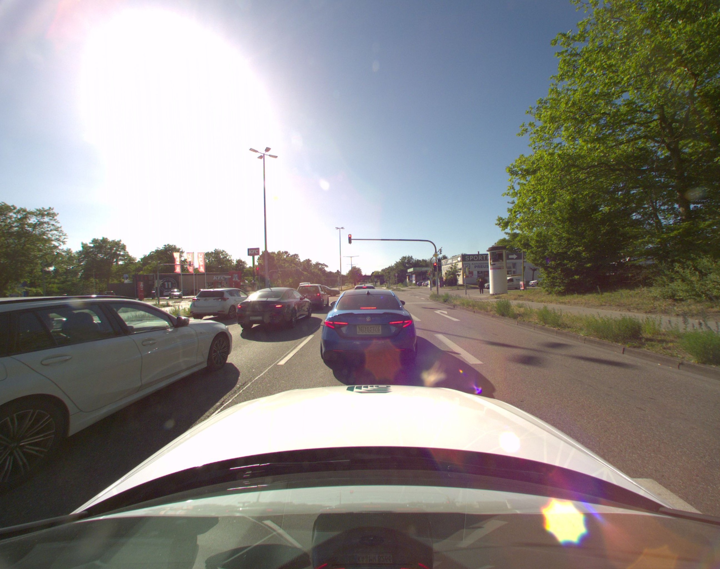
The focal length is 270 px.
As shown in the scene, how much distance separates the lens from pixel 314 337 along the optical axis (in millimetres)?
7708

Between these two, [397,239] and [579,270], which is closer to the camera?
[579,270]

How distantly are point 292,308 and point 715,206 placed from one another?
1568cm

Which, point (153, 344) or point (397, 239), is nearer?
point (153, 344)

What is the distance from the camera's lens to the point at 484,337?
7.50m

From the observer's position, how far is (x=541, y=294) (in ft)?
55.2

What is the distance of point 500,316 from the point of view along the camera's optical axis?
36.7 ft

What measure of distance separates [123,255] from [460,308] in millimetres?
98478

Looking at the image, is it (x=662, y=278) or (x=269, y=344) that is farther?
(x=662, y=278)

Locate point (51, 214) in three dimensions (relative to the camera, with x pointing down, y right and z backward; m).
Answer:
(-5.58, -25.75, -22.12)

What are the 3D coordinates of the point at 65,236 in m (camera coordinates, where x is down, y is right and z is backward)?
(-3.86, -25.38, -22.86)

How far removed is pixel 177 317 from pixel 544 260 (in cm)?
1812

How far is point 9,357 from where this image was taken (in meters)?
2.14

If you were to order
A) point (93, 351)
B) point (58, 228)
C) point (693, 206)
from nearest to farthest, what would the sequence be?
point (93, 351)
point (693, 206)
point (58, 228)

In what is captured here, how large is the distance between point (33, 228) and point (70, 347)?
29.6 m

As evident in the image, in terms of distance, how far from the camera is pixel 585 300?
41.8ft

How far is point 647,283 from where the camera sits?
38.3 feet

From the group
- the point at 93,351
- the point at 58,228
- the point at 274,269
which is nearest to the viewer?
the point at 93,351

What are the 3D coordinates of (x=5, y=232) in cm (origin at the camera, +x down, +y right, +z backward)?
(-395, -2876, -2153)

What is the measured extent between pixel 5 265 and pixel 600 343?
3242 cm

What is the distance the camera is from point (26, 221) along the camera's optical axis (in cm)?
2092

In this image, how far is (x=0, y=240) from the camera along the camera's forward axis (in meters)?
20.6

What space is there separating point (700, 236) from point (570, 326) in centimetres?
692
